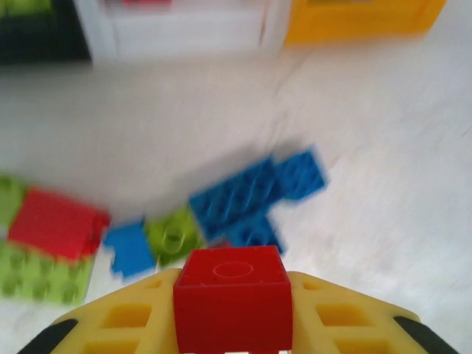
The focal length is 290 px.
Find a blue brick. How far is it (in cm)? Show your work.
Location: (127, 240)
Opposite edges: (121, 226), (135, 274)
Apparent span = √((135 - 121)² + (274 - 226)²) = 50 px
Actual span ≈ 2.8 cm
Distance = focal length × actual span / apparent span = 290 × 2.8 / 50 = 16.2 cm
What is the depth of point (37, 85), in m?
0.190
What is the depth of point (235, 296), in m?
0.072
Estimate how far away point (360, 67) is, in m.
0.240
